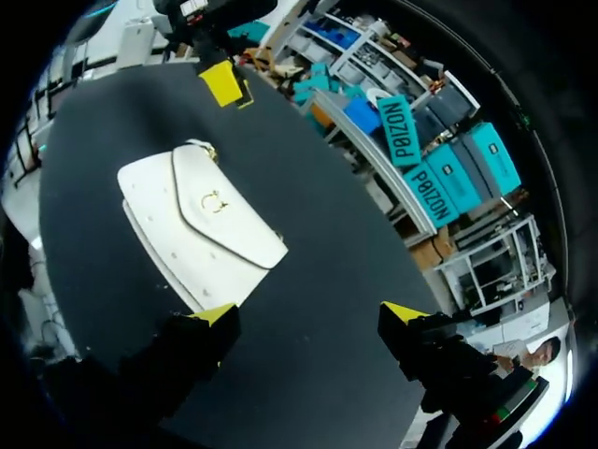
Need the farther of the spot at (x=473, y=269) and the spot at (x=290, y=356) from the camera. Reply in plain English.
Seen from the camera, of the spot at (x=473, y=269) and the spot at (x=290, y=356) the further one is the spot at (x=473, y=269).

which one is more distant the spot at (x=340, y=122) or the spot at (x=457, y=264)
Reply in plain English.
Of the spot at (x=340, y=122) and the spot at (x=457, y=264), the one farther from the camera is the spot at (x=457, y=264).

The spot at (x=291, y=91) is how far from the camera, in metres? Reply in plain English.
From the viewpoint of this photo, the spot at (x=291, y=91) is 2.039 m away.

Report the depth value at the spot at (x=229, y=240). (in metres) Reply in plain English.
Measured from the camera, the spot at (x=229, y=240) is 0.192 m away.

